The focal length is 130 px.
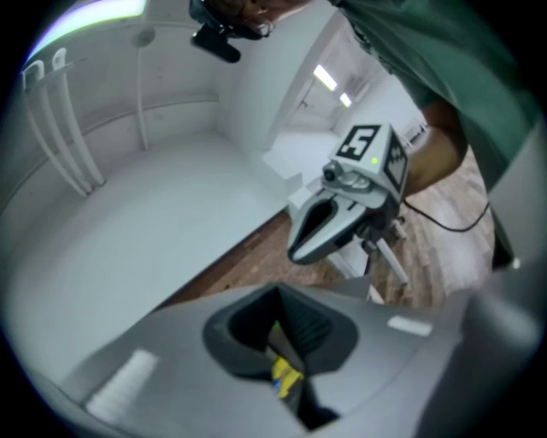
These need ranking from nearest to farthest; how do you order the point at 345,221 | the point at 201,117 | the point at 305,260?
the point at 345,221, the point at 305,260, the point at 201,117

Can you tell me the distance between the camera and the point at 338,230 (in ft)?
0.410

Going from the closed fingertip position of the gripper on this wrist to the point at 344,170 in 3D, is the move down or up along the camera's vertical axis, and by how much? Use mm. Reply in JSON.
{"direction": "up", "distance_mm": 114}

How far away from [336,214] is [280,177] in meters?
1.264

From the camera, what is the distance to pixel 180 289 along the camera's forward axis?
0.772 meters

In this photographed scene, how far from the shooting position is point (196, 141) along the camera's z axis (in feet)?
4.454

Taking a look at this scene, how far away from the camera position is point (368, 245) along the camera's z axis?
5.325ft

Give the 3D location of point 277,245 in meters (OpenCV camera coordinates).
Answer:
(0.035, 0.254, 1.295)

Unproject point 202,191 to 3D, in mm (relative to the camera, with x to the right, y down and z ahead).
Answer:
(-669, -272, 1093)

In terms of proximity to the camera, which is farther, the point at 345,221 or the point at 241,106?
the point at 241,106

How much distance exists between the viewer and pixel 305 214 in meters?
0.181

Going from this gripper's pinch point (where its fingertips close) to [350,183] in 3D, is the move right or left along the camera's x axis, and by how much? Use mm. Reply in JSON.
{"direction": "right", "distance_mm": 77}

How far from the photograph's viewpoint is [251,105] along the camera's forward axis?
3.699 ft

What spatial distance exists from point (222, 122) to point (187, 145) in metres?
0.611

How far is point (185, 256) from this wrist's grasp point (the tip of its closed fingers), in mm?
960

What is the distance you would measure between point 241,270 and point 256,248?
0.253m

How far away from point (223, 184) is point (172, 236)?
0.685 m

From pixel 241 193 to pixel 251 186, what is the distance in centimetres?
17.4

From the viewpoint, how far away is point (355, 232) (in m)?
0.132

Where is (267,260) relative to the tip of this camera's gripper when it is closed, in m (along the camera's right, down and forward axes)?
(-0.072, 0.325, 1.065)

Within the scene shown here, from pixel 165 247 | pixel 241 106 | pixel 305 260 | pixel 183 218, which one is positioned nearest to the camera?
pixel 305 260

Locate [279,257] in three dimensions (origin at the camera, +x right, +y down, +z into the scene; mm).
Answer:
(59, 365, 1245)

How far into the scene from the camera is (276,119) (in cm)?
113.2

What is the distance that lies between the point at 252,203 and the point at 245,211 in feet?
0.430

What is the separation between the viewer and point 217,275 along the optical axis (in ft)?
3.077

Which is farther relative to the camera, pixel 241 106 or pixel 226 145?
pixel 226 145
